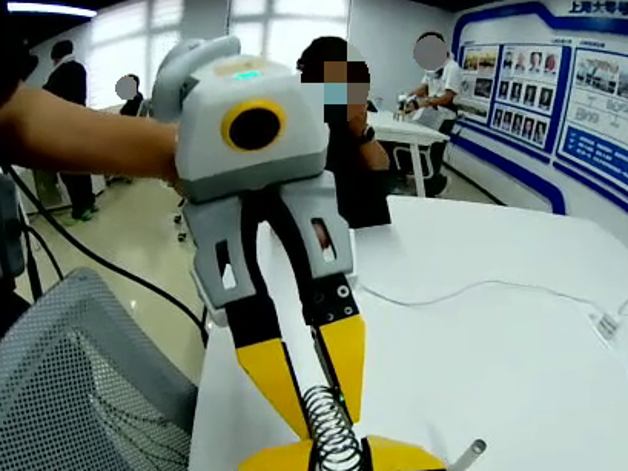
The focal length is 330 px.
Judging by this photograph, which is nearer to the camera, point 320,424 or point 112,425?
point 320,424

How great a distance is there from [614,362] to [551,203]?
2647mm

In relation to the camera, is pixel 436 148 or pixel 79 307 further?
pixel 436 148

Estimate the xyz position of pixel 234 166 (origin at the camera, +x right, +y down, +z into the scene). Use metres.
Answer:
(-0.038, -0.034, 0.151)

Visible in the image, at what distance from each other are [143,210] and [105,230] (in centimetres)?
43.2

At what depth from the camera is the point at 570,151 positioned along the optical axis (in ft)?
6.613

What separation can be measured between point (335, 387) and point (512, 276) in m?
0.484

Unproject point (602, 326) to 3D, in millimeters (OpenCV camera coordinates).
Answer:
(452, 121, 343)

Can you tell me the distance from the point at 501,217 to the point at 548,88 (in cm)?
253.4

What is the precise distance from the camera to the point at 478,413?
0.832 ft

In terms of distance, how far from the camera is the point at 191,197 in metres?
0.162

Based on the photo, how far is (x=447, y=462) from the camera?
210mm

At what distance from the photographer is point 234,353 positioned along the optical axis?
0.324 meters

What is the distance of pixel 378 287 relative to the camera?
443 millimetres

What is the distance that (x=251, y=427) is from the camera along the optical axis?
0.246m

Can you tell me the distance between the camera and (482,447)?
0.561 ft

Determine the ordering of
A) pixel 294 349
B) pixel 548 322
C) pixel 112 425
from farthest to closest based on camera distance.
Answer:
1. pixel 548 322
2. pixel 294 349
3. pixel 112 425
